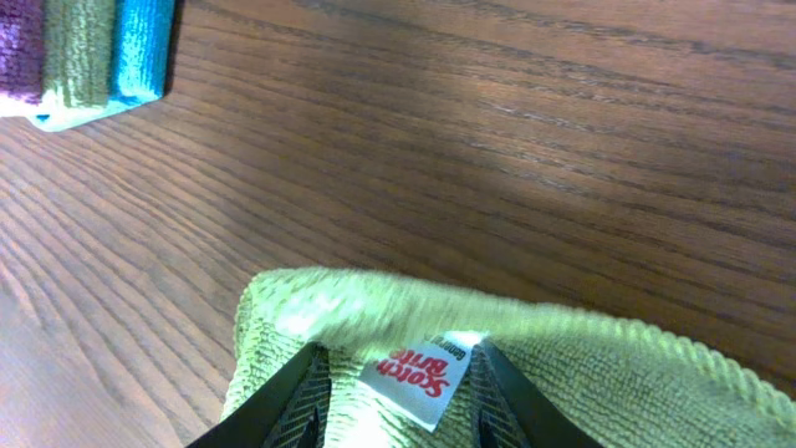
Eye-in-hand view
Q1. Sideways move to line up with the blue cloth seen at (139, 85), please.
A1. In the left-right direction, the blue cloth seen at (139, 85) is displaced from the claw by 11.7cm left.

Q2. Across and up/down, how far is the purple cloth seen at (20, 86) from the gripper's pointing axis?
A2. In the gripper's own frame, pointing the fingers straight at the purple cloth seen at (20, 86) calls for a shift of 15.3cm left and 5.4cm up.

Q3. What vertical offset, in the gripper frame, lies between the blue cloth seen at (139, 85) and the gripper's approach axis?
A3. The up/down move of the end effector in its own frame that lines it up with the blue cloth seen at (139, 85) is 5.2cm up.

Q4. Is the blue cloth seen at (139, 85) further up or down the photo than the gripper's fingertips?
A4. The blue cloth seen at (139, 85) is further up in the photo.

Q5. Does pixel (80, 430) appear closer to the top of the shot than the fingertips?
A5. No.

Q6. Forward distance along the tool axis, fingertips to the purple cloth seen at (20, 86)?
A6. Only counting the approach direction, the purple cloth seen at (20, 86) is forward of the fingertip plane by 9.9cm.

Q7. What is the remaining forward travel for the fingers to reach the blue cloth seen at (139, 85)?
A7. In the pointing direction, the distance still to close between the jaws and the blue cloth seen at (139, 85) is 12.0cm.

